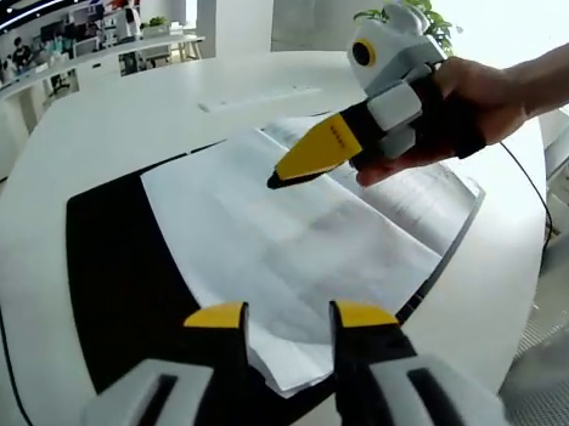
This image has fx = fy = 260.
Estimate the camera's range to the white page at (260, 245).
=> 21.9cm
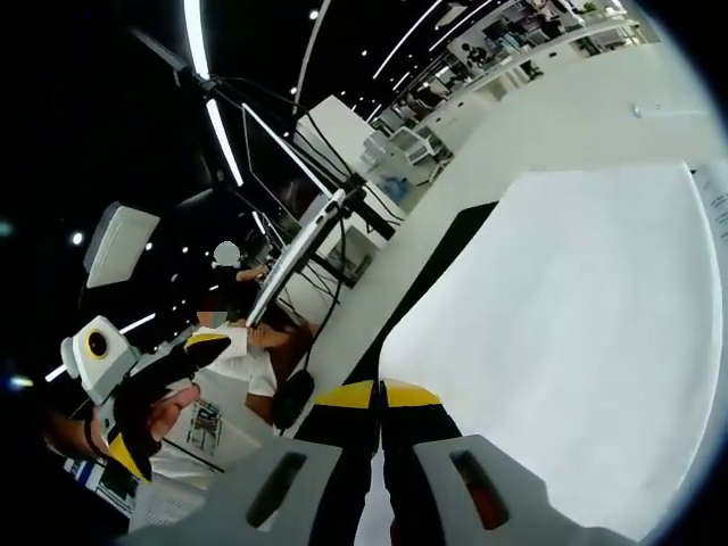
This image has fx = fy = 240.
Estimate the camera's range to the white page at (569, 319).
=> 10.7cm
